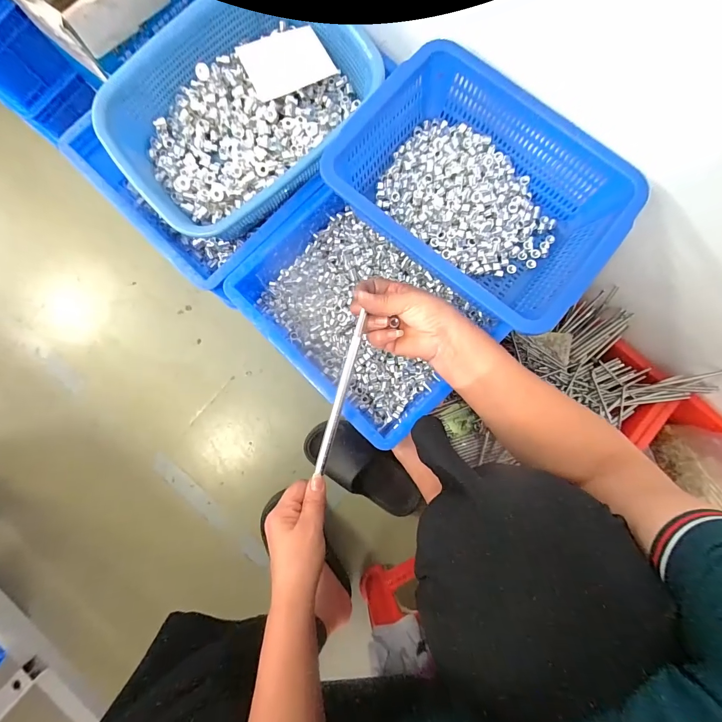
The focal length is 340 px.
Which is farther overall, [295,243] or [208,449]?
[208,449]

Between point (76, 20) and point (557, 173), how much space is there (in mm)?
606

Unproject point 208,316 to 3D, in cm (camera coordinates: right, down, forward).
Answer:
(-34.0, -9.9, 76.7)

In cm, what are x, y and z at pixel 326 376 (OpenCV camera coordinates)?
(-5.0, 2.2, 48.9)

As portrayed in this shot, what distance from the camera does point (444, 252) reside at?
44.7 cm

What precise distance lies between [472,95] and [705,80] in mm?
273

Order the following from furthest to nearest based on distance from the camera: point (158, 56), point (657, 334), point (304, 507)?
point (657, 334) > point (158, 56) > point (304, 507)

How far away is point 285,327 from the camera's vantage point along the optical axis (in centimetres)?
50.0

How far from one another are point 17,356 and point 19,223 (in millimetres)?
336

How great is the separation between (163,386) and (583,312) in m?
0.851

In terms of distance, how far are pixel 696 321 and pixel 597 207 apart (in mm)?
249

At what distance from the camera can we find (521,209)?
17.84 inches

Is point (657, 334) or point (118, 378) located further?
point (118, 378)

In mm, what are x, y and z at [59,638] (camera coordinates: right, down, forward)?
(-591, 545, 673)

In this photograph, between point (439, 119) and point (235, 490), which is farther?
point (235, 490)

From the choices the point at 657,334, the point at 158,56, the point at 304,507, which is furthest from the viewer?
the point at 657,334

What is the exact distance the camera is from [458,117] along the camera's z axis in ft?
1.484

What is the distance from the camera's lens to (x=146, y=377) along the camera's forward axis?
76.6cm

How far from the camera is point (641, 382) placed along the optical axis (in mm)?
622

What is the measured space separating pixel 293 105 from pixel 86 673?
1036mm

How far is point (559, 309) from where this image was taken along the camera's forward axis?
35.3cm

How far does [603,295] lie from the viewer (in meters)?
0.561

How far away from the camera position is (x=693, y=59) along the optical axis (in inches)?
16.31
